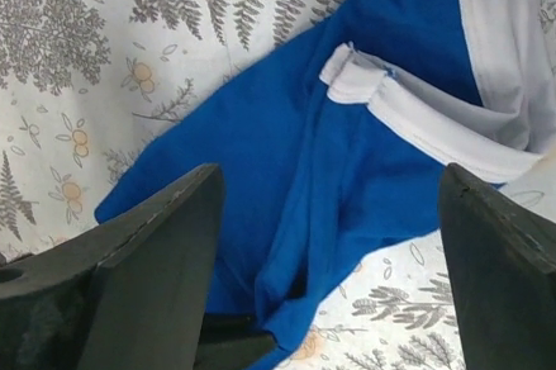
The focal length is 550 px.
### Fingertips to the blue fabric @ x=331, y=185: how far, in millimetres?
111 mm.

